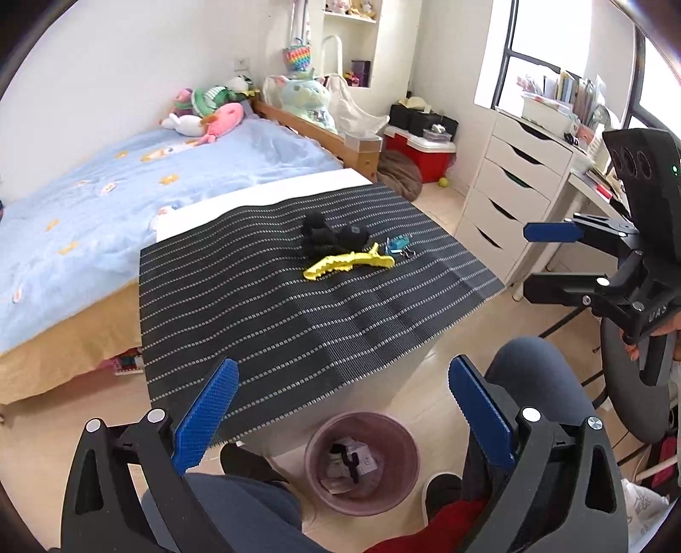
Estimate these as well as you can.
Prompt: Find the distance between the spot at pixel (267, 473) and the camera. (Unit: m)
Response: About 0.460 meters.

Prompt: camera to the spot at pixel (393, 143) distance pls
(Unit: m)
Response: 1.500 meters.

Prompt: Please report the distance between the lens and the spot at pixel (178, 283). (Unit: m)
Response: I'd say 0.267 meters.

